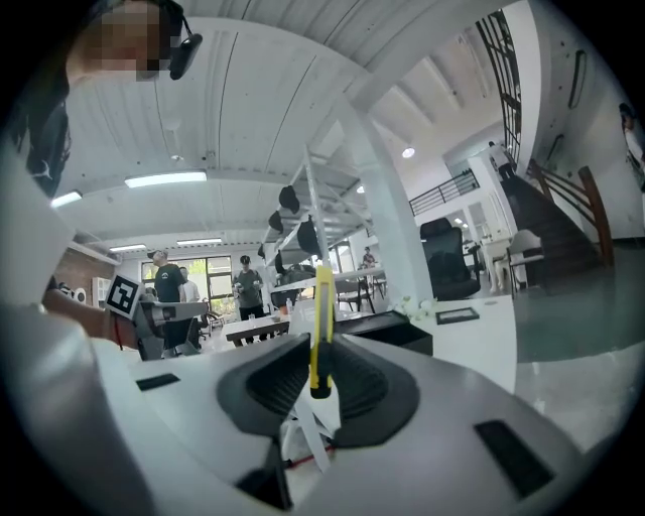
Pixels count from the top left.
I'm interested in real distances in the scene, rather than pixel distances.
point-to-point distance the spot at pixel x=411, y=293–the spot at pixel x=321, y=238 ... 0.650 m
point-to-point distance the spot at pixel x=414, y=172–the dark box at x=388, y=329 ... 7.123 m
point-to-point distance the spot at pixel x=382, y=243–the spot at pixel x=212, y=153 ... 2.389 m
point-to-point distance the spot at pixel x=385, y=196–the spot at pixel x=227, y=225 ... 3.822 m
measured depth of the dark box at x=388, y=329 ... 0.440 m
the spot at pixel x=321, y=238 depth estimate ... 0.845 m
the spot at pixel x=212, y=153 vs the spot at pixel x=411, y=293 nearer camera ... the spot at pixel x=411, y=293
